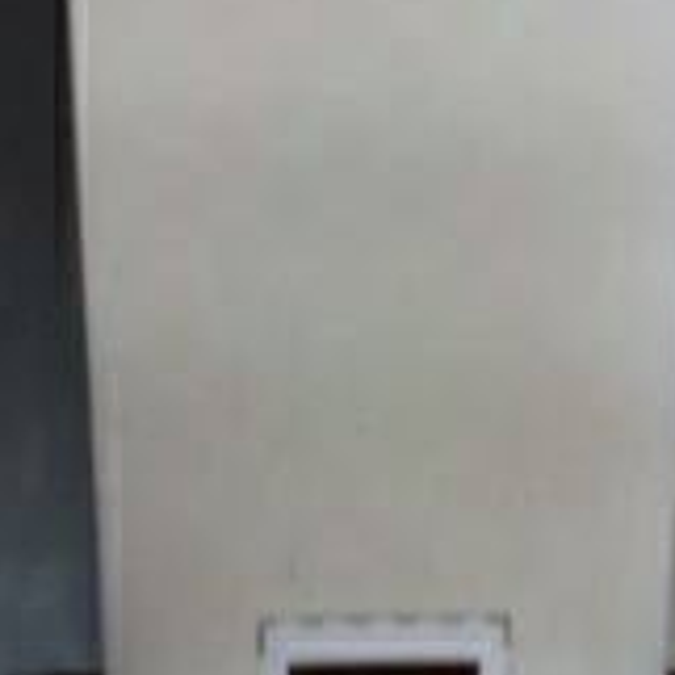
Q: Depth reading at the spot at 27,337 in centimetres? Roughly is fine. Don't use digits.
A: Twenty-five centimetres
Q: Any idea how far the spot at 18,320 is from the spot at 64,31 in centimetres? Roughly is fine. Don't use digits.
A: Six centimetres
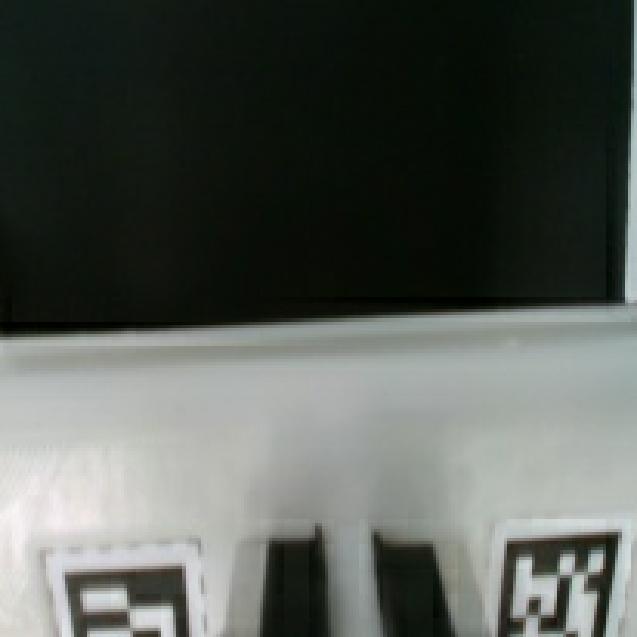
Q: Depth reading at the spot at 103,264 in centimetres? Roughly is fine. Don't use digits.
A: Thirteen centimetres
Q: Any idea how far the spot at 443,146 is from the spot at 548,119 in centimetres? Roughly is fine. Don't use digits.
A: Three centimetres
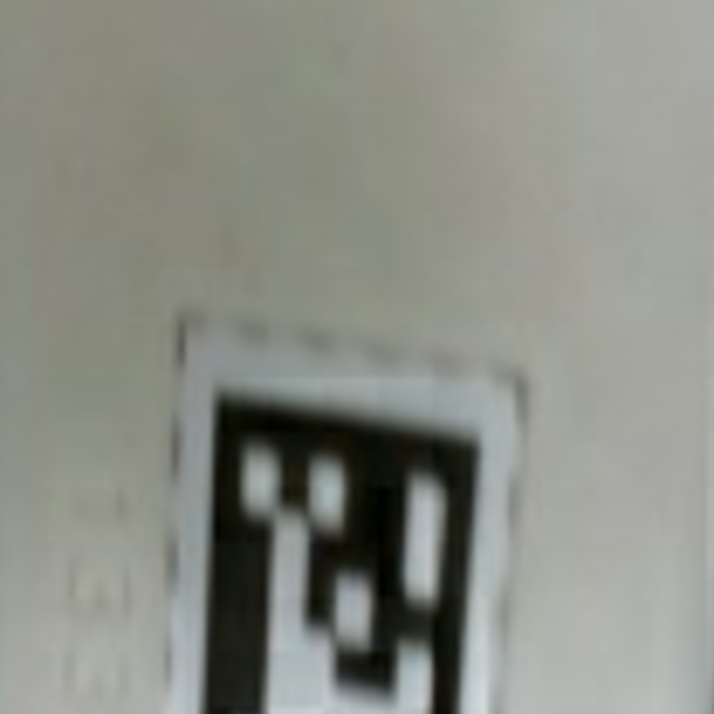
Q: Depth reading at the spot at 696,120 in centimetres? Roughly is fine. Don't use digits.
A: Eight centimetres
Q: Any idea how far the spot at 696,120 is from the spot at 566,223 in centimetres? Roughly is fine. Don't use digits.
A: One centimetre
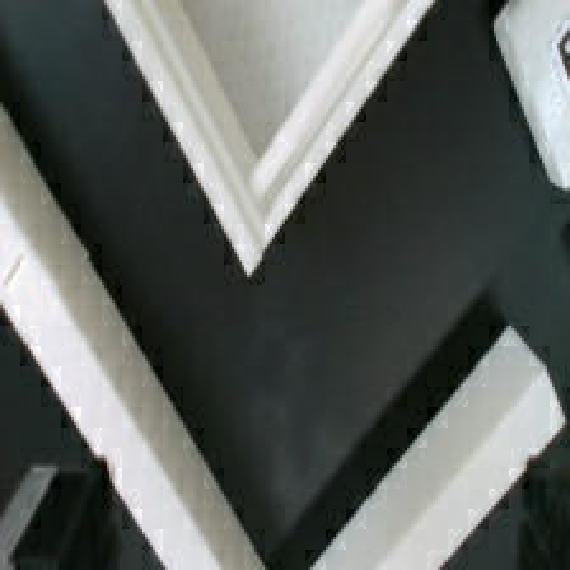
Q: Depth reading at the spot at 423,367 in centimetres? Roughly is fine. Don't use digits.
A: Twenty-one centimetres
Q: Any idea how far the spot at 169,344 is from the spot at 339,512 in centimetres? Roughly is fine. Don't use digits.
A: Eleven centimetres
